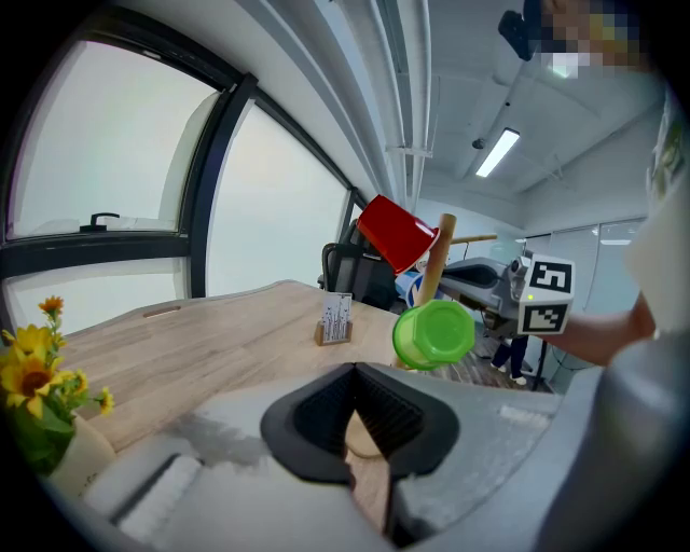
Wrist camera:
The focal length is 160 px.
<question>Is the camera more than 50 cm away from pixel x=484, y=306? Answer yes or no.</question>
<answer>no</answer>
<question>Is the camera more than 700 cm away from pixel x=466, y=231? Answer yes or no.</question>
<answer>no</answer>
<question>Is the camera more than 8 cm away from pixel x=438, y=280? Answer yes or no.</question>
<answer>yes</answer>
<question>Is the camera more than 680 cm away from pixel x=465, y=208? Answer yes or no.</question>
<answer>no</answer>
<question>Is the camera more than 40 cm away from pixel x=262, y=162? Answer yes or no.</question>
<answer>yes</answer>
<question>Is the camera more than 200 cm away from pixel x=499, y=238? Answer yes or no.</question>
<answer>yes</answer>
